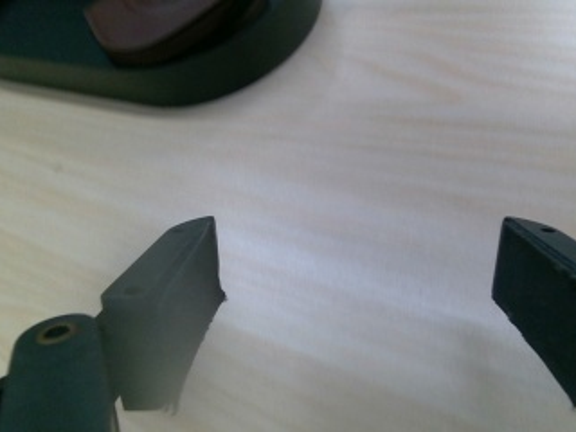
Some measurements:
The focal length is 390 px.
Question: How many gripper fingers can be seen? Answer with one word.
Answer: Two

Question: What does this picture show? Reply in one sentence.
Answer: Two dark gripper fingers are held over a pale wood-grain surface, with part of a dark, round-cornered tray-like object holding something dark brown at the top left.

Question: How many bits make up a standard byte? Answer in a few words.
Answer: Eight bits

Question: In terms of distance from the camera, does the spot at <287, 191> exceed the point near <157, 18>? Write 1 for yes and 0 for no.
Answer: 0

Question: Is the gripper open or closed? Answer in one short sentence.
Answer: The gripper is open.

